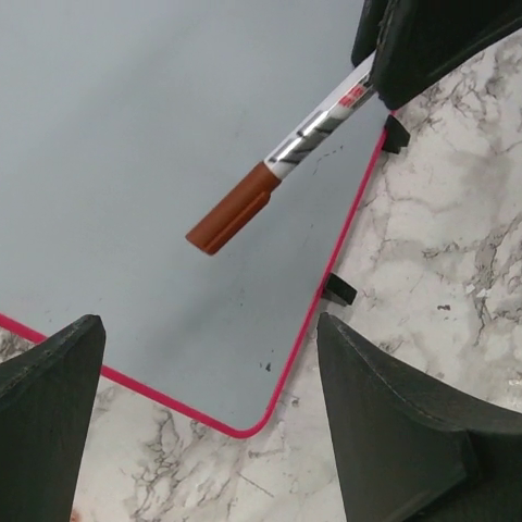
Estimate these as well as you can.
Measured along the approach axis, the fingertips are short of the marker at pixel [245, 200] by 0.044 metres.
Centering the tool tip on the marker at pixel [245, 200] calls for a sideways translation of 0.012 metres right.
